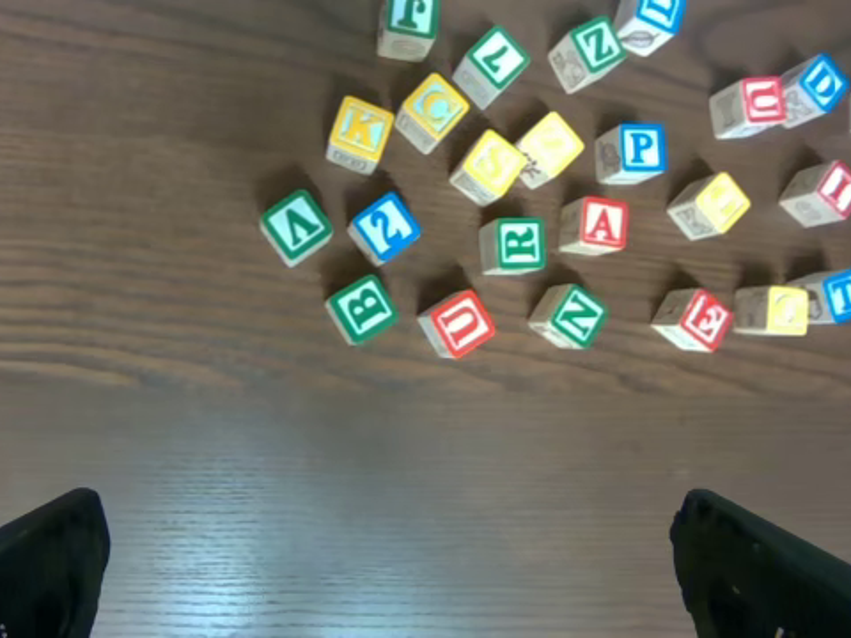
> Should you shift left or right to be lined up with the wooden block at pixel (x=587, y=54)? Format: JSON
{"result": "right"}
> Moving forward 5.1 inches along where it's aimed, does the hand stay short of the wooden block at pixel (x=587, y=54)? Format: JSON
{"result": true}
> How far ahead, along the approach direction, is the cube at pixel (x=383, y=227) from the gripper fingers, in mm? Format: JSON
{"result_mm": 243}
